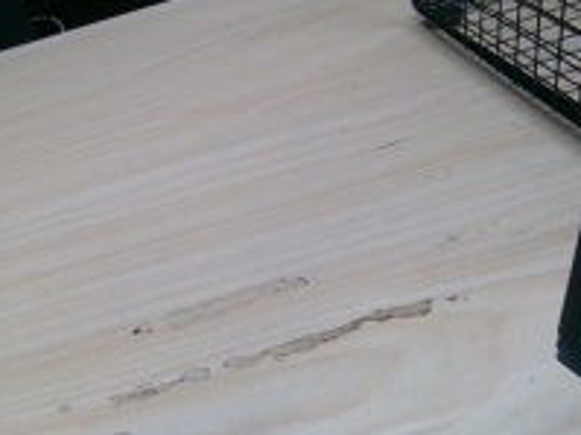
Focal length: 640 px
> Camera distance of the surface at x=182, y=246? Round it.
The distance between the lens and the surface at x=182, y=246 is 9 in.
> Is it the case that the surface at x=36, y=202 lies farther from the camera than the surface at x=328, y=351? Yes or no?
Yes.
> Determine the distance from the surface at x=328, y=351 to the surface at x=159, y=322. Round it.
distance from the surface at x=328, y=351 to the surface at x=159, y=322 is roughly 2 in
> Is the surface at x=553, y=68 farther from the camera than the surface at x=159, y=322, or is it the other way around?
Of the surface at x=553, y=68 and the surface at x=159, y=322, the camera is farther from the surface at x=553, y=68.
> Would you say the surface at x=310, y=179 sits under 7 in away from the camera? Yes or no?
No.
> depth from camera for the surface at x=448, y=1
Round it.
The scene depth at the surface at x=448, y=1 is 14 in.
